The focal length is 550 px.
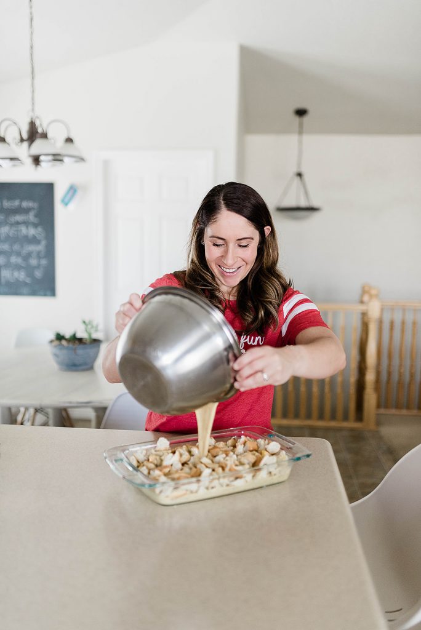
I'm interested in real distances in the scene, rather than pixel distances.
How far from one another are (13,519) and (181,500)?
10.8 inches

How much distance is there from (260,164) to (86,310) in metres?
2.32

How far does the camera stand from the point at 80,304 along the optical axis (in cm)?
408

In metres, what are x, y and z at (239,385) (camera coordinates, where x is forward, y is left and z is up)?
(0.94, -0.05, -0.12)

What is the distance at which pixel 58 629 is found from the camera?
65cm

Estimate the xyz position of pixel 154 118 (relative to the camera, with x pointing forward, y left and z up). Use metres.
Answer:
(3.76, 0.38, 1.33)

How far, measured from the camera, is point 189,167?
3861 mm

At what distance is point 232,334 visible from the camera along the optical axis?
0.93 metres

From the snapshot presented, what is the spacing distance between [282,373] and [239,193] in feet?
1.84

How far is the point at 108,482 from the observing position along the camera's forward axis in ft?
3.41

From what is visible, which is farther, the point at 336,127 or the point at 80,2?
the point at 336,127

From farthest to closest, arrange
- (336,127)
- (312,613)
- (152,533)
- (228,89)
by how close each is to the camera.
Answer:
(336,127) > (228,89) > (152,533) > (312,613)

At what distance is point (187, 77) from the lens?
12.2 ft

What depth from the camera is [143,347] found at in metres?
0.89

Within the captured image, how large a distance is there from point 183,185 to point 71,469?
305 cm

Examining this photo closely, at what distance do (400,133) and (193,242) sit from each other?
4300 millimetres

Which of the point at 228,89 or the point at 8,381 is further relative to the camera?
the point at 228,89

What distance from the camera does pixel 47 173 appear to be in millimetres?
3979

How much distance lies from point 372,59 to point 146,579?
3943mm

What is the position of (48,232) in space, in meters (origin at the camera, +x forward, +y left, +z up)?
(4.06, 1.18, 0.61)

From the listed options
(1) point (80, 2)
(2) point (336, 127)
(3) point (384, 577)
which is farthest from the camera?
(2) point (336, 127)

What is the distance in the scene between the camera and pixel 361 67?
3941 mm

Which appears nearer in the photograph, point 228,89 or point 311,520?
point 311,520
